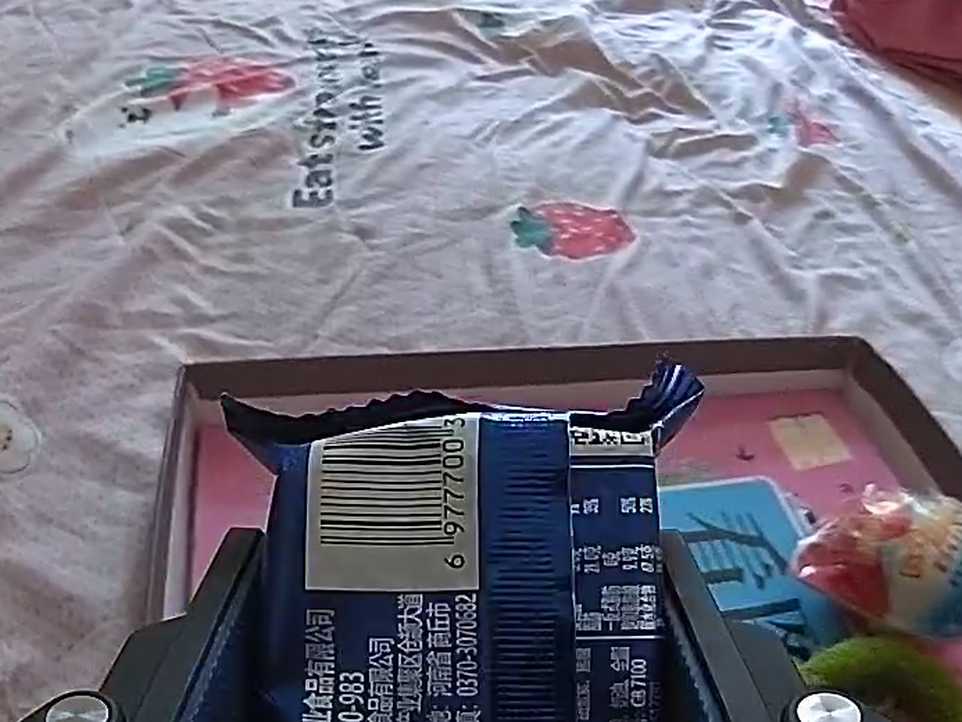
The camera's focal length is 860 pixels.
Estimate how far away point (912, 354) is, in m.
0.419
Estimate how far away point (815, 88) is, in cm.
70.4
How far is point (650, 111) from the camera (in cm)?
62.2
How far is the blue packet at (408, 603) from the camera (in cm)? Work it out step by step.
Physical size ~ 4.9 cm
Edges: (259, 610), (660, 592)
Apparent size = sqrt((660 - 259)**2 + (610 - 592)**2) = 401 px
Depth = focal length * physical size / apparent size = 860 * 4.9 / 401 = 10.5 cm
